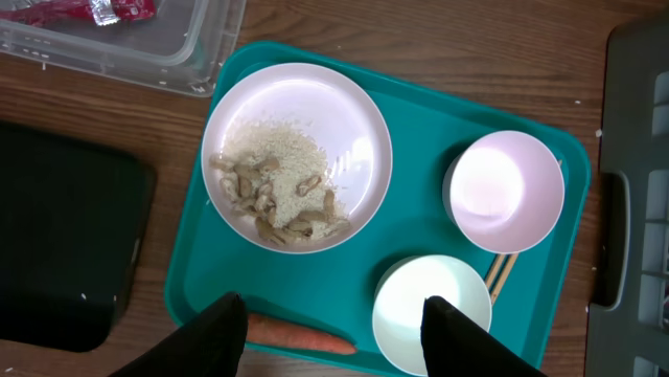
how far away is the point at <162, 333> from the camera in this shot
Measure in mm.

347

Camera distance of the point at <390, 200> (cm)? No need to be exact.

36

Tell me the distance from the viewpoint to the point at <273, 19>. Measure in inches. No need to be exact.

14

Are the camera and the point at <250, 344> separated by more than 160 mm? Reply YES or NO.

YES

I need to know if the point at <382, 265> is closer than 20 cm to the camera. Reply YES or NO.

NO

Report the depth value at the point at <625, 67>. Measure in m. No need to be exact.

0.37

